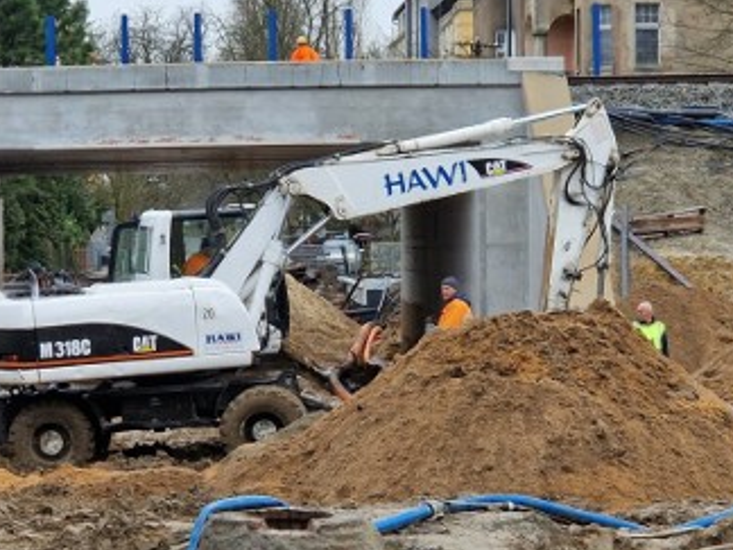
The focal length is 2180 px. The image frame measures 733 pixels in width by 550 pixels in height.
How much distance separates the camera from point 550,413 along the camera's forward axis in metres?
17.9

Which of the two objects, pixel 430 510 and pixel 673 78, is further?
pixel 673 78

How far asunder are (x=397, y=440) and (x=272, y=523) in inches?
199

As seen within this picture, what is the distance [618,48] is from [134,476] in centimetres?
4351

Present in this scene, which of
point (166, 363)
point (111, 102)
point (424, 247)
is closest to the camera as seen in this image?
point (166, 363)

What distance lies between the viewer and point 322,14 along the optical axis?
240ft

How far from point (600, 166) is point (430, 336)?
4.60 meters

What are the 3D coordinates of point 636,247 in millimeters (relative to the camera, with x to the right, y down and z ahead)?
(4280, -428, 34615)

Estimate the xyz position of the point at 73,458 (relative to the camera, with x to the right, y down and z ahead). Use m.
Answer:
(-2.93, 1.83, 21.70)

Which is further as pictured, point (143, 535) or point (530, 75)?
point (530, 75)

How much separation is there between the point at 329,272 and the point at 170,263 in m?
25.6

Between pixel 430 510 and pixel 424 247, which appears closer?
pixel 430 510

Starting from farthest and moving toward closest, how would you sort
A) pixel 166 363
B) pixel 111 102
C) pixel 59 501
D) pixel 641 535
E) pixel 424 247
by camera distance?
pixel 424 247 > pixel 111 102 > pixel 166 363 > pixel 59 501 > pixel 641 535

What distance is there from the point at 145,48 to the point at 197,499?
5965 cm

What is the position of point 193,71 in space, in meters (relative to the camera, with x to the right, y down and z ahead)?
(-2.42, -2.85, 30.55)

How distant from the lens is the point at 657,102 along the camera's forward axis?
38.9 metres

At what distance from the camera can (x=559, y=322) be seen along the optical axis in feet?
63.3

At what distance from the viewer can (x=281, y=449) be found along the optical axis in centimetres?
1894

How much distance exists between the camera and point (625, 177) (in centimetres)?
3716

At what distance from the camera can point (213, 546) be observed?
1292cm

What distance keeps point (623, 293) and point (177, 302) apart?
13053 mm

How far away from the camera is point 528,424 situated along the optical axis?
1776 centimetres

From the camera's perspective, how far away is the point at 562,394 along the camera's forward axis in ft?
59.3
